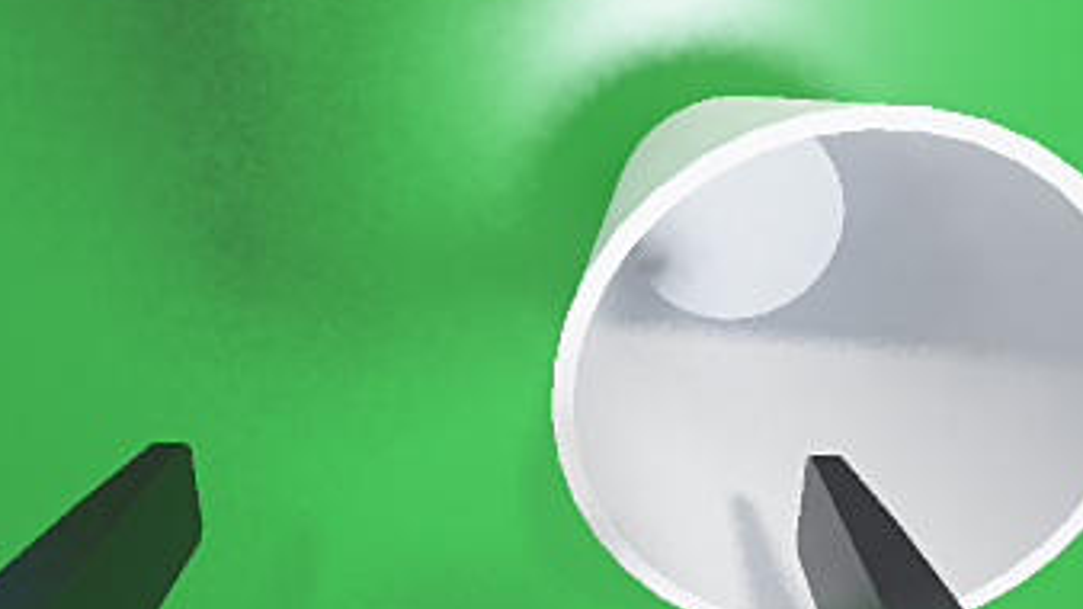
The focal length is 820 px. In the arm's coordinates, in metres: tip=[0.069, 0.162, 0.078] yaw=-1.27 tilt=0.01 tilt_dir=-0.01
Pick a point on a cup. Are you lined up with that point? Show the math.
Cup: at (847, 347)
Going straight down, the gripper lands at: (534, 251)
Offset right in the image: about 0.073 m
Offset up in the image: about -0.010 m
Image right, in the arm's axes = (cos(yaw), sin(yaw)) = (cos(-1.27), sin(-1.27)) = (0.296, -0.955)
Image up, in the arm's axes = (-sin(yaw), cos(yaw)) = (0.955, 0.296)
Move = offset right * image right + offset up * image up = 0.073 * (0.296, -0.955) + (-0.010) * (0.955, 0.296) = (0.012, -0.073) m
Goal = tip + move = (0.069, 0.162) + (0.012, -0.073) = (0.081, 0.089) m
Distance to move = sqrt(0.012^2 + (-0.073)^2) = 0.074 m
Lined up (within 0.02 m)? 0.074 >= 0.02, so no
